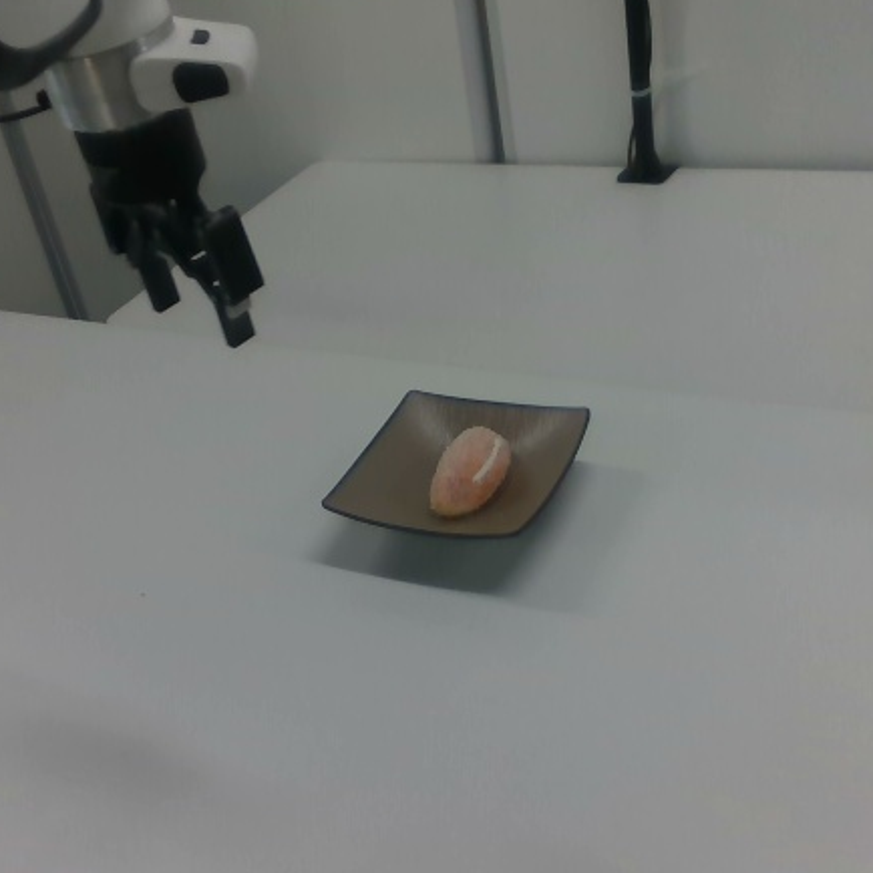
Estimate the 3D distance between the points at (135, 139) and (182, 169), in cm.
3.7
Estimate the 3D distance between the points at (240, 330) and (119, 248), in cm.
12.4
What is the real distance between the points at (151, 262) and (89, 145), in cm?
13.5
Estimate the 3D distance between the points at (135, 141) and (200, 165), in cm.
5.2
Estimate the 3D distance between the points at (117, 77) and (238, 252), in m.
0.131
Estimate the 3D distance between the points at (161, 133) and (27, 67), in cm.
11.9
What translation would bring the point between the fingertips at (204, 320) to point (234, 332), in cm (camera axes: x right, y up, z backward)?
2.7, -1.2, 4.2
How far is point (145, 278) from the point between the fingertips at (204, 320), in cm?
5.3
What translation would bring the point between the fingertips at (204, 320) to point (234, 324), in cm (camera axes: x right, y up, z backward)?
2.8, -0.7, 4.8
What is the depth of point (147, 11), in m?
0.724
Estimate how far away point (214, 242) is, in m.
0.777
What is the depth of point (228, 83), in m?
0.739
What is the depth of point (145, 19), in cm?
72.4
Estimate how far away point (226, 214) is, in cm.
78.2
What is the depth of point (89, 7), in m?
0.672
